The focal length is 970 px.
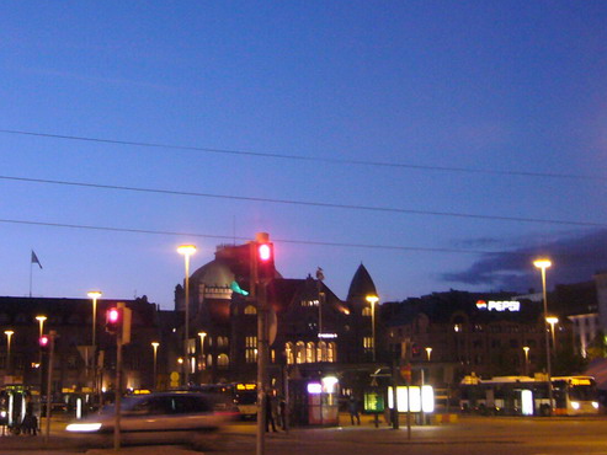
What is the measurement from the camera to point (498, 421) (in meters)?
49.4

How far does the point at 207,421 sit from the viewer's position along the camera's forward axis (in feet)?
92.3

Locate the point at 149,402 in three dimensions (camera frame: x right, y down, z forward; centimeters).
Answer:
(-454, 514, 2866)

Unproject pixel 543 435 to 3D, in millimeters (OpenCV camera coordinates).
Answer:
(8088, 7025, 33782)

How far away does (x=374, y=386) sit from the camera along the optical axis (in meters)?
48.9

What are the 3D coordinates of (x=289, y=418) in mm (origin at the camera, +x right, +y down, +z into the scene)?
(-629, 8307, 42859)

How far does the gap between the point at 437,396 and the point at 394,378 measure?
2290 centimetres

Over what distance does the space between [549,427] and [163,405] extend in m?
19.0

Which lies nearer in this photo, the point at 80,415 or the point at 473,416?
the point at 80,415

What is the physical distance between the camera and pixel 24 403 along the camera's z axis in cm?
5380

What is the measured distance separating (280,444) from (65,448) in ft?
21.3

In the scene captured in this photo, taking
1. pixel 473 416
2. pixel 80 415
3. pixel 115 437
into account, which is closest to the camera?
pixel 115 437

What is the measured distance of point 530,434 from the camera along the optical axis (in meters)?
34.6

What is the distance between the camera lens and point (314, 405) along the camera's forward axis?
142ft

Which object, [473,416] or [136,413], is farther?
[473,416]

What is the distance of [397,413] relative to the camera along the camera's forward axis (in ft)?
135

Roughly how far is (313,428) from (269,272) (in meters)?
27.5

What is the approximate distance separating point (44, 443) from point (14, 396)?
75.8 feet

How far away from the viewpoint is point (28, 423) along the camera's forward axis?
38.9 meters

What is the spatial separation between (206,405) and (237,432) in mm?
13425

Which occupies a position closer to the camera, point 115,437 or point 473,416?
point 115,437

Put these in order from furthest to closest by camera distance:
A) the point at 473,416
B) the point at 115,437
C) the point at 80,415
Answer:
1. the point at 473,416
2. the point at 80,415
3. the point at 115,437

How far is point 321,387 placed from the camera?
45.1 m
